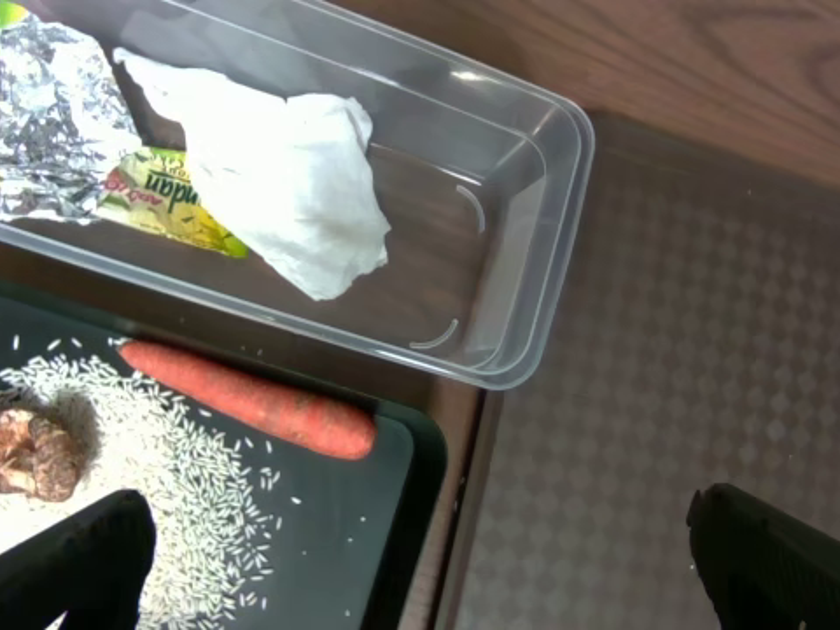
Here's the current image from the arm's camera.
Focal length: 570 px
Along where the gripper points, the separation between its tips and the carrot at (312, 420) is 16.1 cm.
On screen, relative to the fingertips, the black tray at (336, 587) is lower.
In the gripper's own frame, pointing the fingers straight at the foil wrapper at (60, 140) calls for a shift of 18.1 cm to the left and 2.7 cm up.
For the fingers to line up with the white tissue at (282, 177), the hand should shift 7.2 cm to the left.
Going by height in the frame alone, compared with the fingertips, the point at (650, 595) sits lower.
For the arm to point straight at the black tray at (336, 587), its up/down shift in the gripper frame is 19.0 cm down.
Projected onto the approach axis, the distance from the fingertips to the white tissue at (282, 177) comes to 22.1 cm.
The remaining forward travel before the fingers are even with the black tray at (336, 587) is 13.6 cm.
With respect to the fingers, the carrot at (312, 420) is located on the left.
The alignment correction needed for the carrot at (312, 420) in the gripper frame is 5.5 cm to the left and 10.0 cm down.
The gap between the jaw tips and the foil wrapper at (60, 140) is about 28.6 cm.
